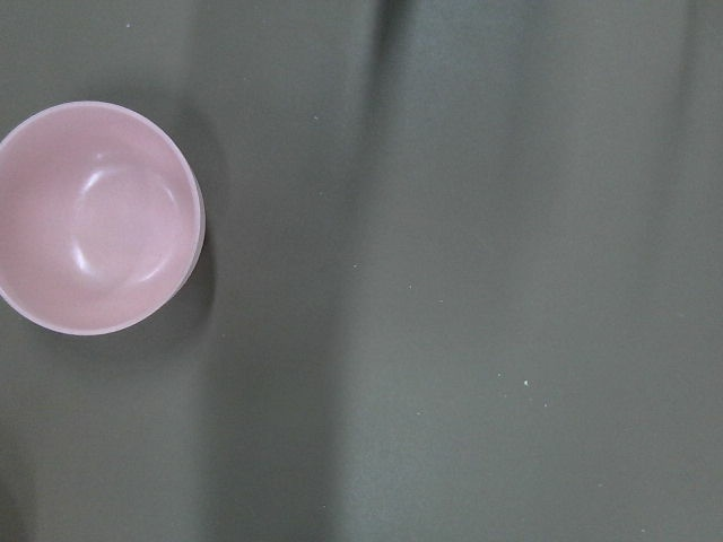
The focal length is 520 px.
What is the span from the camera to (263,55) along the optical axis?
34.5 centimetres

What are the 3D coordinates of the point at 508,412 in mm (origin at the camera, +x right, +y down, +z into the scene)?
(94, 93, 337)

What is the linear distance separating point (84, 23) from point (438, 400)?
347 millimetres

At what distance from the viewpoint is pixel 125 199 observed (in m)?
0.34

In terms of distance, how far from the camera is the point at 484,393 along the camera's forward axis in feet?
1.11

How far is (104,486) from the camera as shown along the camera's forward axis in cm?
34.9

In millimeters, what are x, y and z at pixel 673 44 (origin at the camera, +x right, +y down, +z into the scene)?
(198, -143, 331)

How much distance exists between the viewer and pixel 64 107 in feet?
0.98

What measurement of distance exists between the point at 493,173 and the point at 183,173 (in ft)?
0.63

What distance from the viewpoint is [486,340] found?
338 mm

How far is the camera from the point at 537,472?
33.6 cm

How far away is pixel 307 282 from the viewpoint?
0.34 metres

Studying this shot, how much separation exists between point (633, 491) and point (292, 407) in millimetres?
226

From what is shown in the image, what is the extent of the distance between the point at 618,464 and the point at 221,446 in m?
0.26

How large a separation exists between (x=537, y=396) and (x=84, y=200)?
321 millimetres

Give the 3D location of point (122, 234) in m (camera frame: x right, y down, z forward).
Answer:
(-0.158, -0.023, 0.344)

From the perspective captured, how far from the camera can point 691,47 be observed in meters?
0.33

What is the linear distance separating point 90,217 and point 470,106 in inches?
10.17
